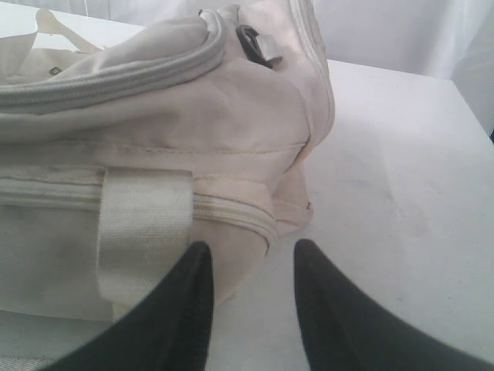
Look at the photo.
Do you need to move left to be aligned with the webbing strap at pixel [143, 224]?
Yes
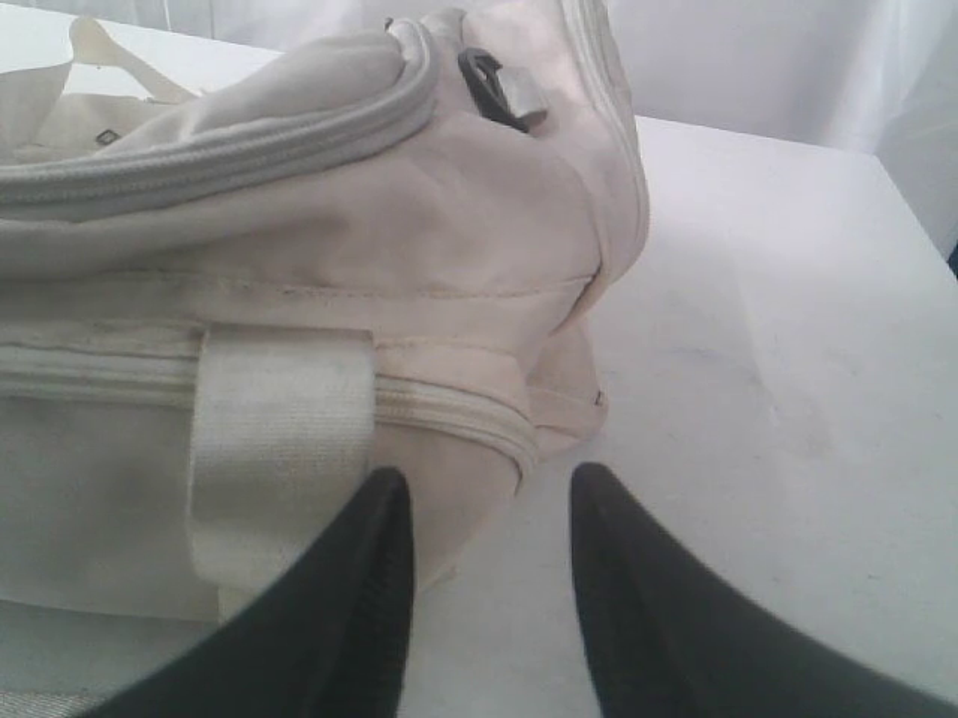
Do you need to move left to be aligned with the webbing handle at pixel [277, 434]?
Yes
